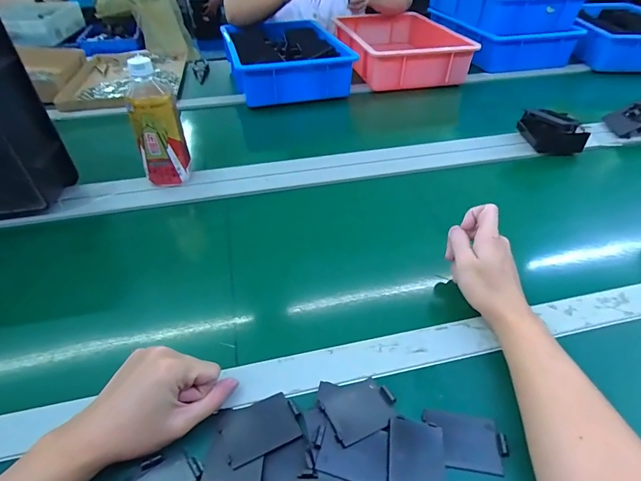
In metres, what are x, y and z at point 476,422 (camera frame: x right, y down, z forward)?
(0.137, 0.160, 0.331)

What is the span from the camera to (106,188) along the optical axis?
60.0 centimetres

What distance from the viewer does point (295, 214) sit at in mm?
850

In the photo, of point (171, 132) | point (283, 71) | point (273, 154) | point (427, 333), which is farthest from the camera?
point (273, 154)

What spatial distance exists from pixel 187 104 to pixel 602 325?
96.0 centimetres

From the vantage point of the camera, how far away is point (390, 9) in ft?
3.747

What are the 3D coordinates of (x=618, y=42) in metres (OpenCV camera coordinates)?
(0.809, -0.537, 1.024)

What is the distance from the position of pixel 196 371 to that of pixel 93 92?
2.962ft

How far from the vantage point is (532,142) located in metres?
0.713

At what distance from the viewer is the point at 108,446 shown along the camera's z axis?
0.277m

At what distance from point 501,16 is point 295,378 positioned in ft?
3.622

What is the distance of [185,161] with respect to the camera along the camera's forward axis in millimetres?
620

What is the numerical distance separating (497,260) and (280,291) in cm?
67.7

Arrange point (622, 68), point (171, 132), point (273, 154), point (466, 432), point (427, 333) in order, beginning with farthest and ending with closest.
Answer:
point (622, 68) > point (273, 154) > point (171, 132) > point (427, 333) > point (466, 432)

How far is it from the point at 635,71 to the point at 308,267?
1.063 m

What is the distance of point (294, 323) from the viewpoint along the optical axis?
109.4 centimetres

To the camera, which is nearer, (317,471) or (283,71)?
(317,471)

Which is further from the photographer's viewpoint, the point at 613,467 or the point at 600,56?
the point at 600,56

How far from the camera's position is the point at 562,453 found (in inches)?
10.76

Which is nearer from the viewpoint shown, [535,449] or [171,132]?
[535,449]

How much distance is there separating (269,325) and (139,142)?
625 mm

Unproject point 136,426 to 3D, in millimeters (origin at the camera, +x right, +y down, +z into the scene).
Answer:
(-139, 140, 284)

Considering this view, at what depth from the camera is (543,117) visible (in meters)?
0.678
